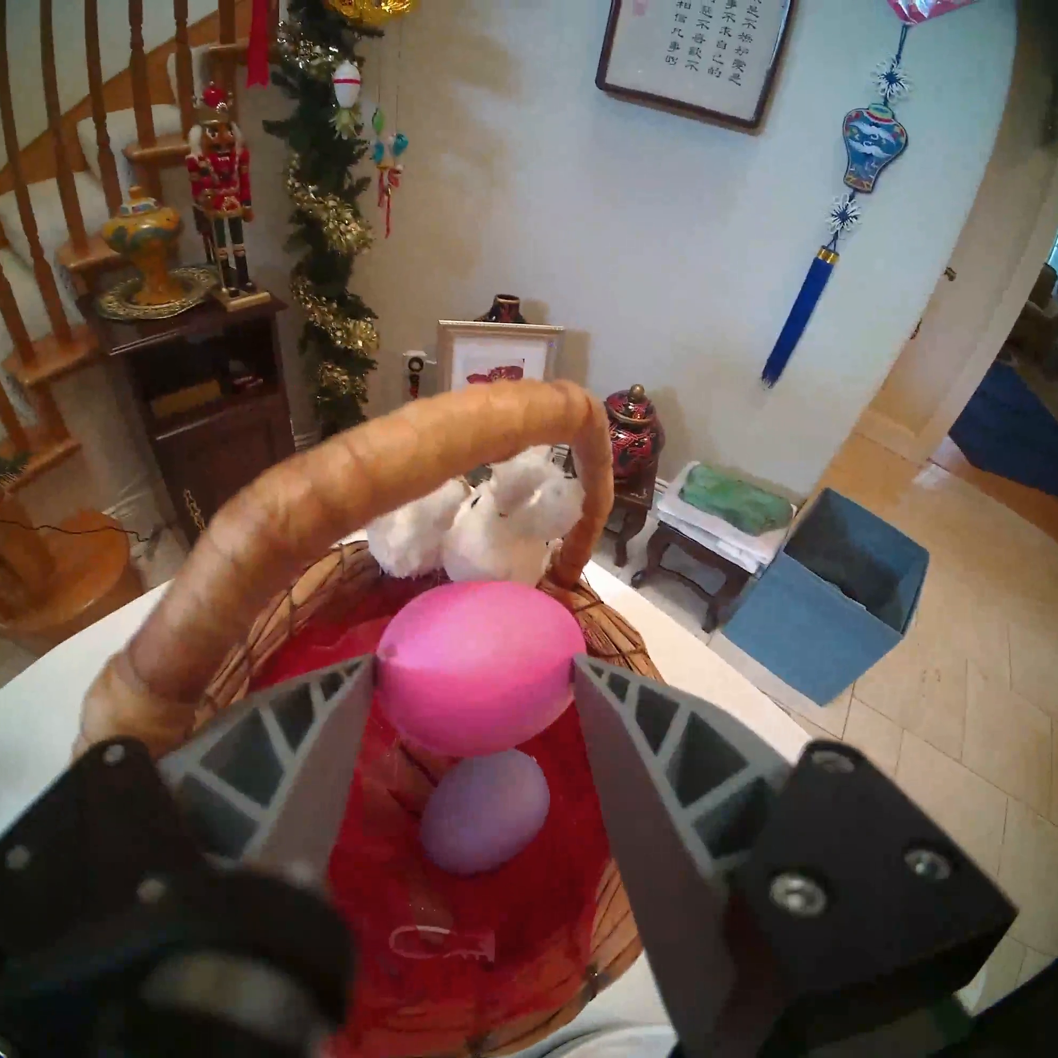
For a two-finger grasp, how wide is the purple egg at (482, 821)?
About 5.2 cm, judging by the image.
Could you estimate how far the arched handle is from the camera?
I'd say 6.9 cm.
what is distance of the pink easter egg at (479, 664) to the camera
Roughly 10.8 cm.
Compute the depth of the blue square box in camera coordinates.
Depth: 108.0 cm.
